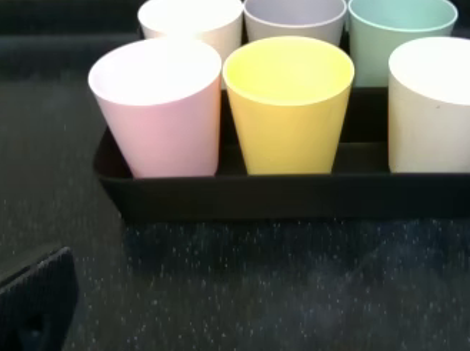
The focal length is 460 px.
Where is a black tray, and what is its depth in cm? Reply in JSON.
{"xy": [362, 191], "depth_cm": 27.5}
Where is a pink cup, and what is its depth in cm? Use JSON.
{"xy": [153, 79], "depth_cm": 28.9}
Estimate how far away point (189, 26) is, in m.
0.353
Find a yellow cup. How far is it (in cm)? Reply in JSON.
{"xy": [289, 73], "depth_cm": 29.6}
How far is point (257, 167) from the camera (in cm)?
28.3
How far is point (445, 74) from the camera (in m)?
0.293
